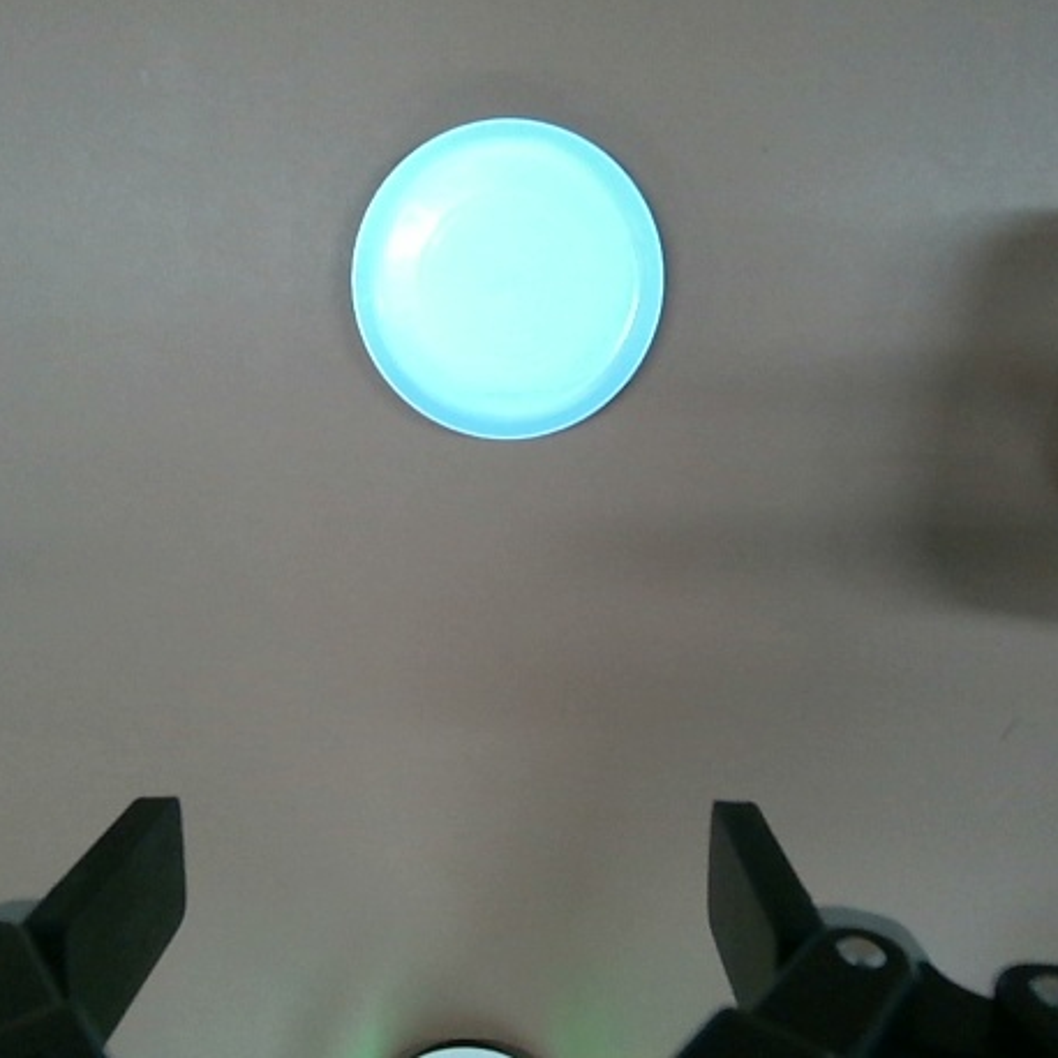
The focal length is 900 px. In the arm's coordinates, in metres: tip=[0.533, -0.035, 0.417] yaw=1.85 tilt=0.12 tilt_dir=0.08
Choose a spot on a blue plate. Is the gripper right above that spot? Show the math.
Blue plate: pixel (507, 280)
Spot straight below the gripper: (502, 473)
Offset right in the image ≈ 0.005 m
Offset up in the image ≈ 0.120 m
Image right, in the arm's axes = (cos(yaw), sin(yaw)) = (cos(1.85), sin(1.85)) = (-0.276, 0.961)
Image up, in the arm's axes = (-sin(yaw), cos(yaw)) = (-0.961, -0.276)
Move = offset right × image right + offset up × image up = 0.005 × (-0.276, 0.961) + 0.120 × (-0.961, -0.276) = (-0.117, -0.028) m
Goal = tip + move = (0.533, -0.035) + (-0.117, -0.028) = (0.416, -0.063) m
Length of the move = √((-0.117)² + (-0.028)²) = 0.120 m
Lined up (within 0.02 m)? 0.120 ≥ 0.02, so no
